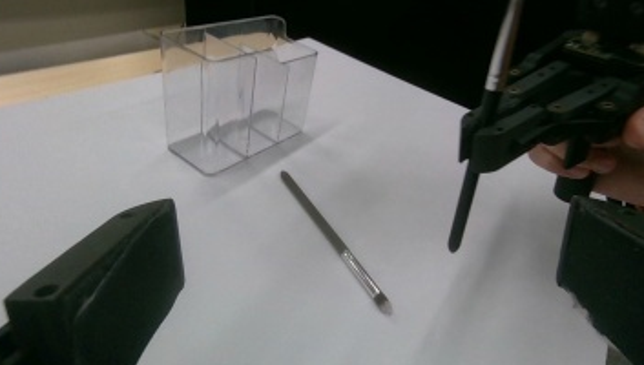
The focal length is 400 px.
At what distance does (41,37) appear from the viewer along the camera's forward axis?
4.247ft

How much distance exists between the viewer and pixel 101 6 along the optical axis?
4.477 feet

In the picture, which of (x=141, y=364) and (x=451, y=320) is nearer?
(x=141, y=364)

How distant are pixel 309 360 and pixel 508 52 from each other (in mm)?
188

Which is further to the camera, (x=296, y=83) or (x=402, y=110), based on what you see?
(x=402, y=110)

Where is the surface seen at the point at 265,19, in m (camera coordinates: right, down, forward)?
(-0.052, -0.151, 0.368)

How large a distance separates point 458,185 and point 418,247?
11.3 centimetres

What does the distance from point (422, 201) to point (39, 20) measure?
1.440 meters

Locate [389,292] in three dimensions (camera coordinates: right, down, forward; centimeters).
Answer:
(4.7, 7.6, 27.1)

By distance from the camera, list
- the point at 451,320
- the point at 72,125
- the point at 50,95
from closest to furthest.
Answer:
the point at 451,320 → the point at 72,125 → the point at 50,95

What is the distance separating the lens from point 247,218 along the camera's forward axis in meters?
0.302

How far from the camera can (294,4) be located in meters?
1.164

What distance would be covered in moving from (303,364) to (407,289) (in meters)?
0.094

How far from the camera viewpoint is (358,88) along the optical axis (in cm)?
52.9

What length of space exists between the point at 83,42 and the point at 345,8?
0.944m

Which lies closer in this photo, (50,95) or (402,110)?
(50,95)

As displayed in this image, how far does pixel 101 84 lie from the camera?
1.492 ft

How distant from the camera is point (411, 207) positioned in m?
0.351

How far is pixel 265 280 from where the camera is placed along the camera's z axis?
0.259m

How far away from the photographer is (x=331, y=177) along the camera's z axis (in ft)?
1.189

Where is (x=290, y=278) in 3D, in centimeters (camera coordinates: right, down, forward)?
(-2.1, 6.4, 26.5)

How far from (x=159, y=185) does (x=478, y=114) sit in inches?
9.40

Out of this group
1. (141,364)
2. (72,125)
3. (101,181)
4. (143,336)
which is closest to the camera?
(143,336)
